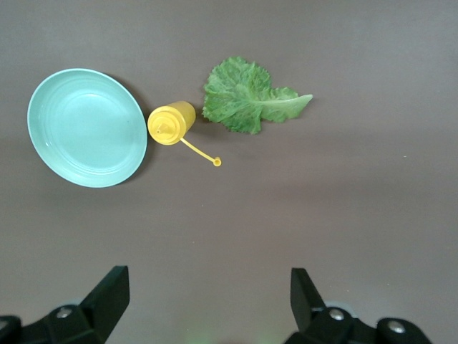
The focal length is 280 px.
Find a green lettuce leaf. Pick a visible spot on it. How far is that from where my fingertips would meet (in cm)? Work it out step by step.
Where the fingertips would meet: at (212, 274), depth ≈ 16.4 cm
Green lettuce leaf: at (240, 96), depth ≈ 44.7 cm
Forward = object depth - fingertip depth = 44.7 - 16.4 = 28.3 cm
Right of the fingertips ≈ 2.7 cm
Down from the fingertips ≈ -18.4 cm
Straight-line distance = √(forward² + right² + down²) = √(28.3² + 2.7² + (-18.4)²) = 33.9 cm
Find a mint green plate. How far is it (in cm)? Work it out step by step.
Position in the image: (86, 123)
Edges: (42, 82), (132, 173)
Apparent size = √((132 - 42)² + (173 - 82)²) = 128 px
Physical size ≈ 19.8 cm
Depth = focal length · physical size / apparent size = 280 · 19.8 / 128 = 43.3 cm
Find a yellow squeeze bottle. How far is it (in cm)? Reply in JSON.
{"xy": [170, 121], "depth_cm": 33.0}
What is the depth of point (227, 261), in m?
0.568
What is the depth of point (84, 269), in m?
0.578
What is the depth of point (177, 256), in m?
0.565
